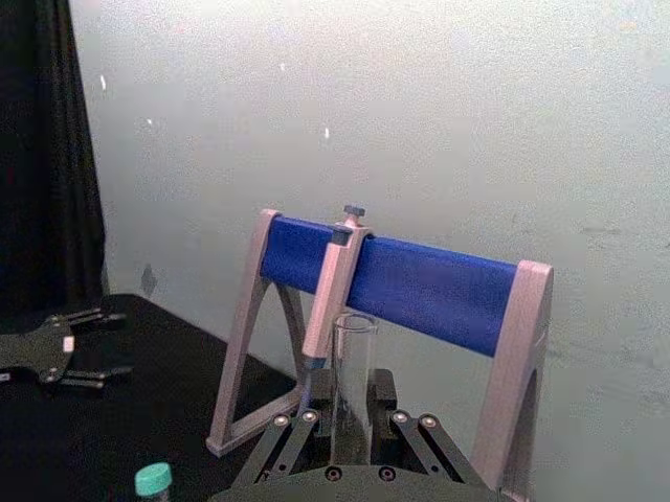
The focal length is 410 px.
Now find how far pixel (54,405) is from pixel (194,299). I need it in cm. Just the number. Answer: 29.1
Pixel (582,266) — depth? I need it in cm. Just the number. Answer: 36.2
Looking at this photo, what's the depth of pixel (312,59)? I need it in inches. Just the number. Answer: 20.1
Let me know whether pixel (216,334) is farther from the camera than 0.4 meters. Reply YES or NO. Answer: YES
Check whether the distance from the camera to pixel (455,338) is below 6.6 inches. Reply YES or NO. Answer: NO
